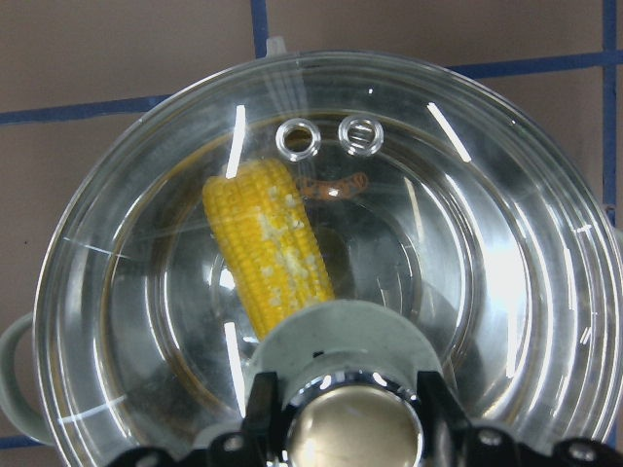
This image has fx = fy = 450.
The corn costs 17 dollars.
What's the depth to point column 466, row 159? Reply in plain English. -> The scene depth at point column 466, row 159 is 0.207 m.
how far between point column 330, row 395 and the knob at column 352, row 428
Reply in plain English. -> The 3D distance between point column 330, row 395 and the knob at column 352, row 428 comes to 0.011 m.
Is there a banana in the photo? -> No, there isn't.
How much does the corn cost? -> The corn costs 17 dollars.
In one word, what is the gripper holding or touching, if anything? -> Lid
How far does the camera sit from point column 221, row 233? Reply in plain English. -> From the viewpoint of this photo, point column 221, row 233 is 0.227 m away.
Estimate the distance between the camera and the knob at column 352, row 428. Reply in plain English. -> The camera sees the knob at column 352, row 428 at a depth of 0.125 m.
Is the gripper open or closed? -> The gripper looks closed around the lid's handle.
